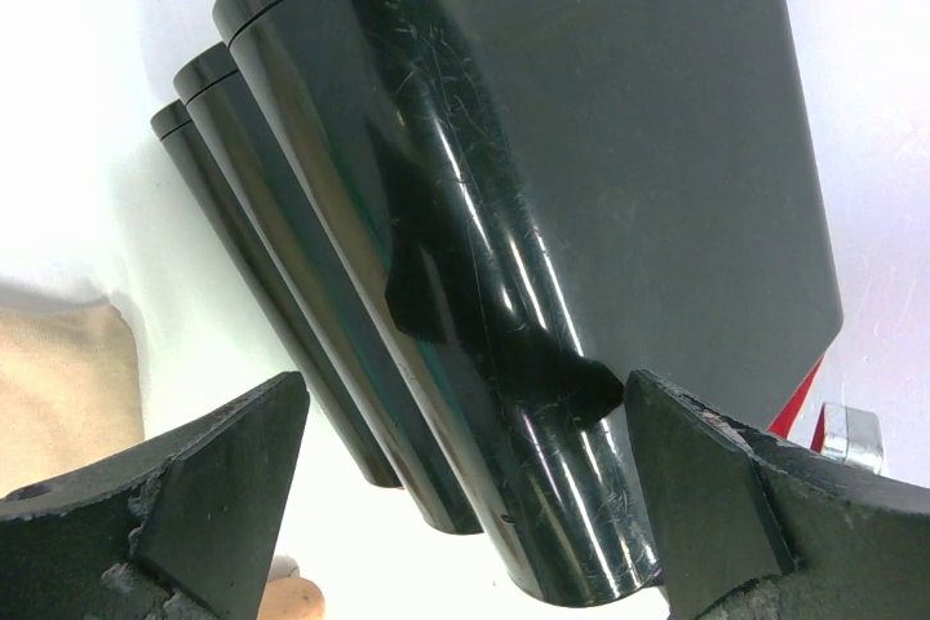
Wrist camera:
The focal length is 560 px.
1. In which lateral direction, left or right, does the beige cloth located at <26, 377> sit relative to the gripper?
From what I can see, left.
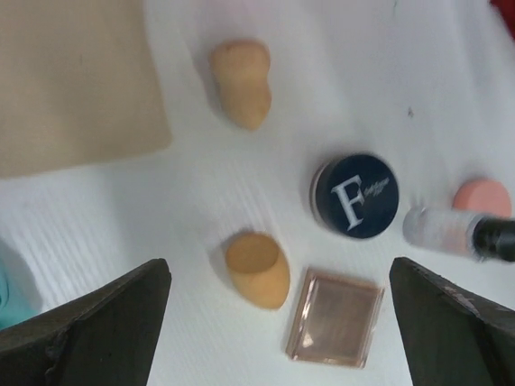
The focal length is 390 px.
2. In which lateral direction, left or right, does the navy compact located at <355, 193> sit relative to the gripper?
From what I can see, right.
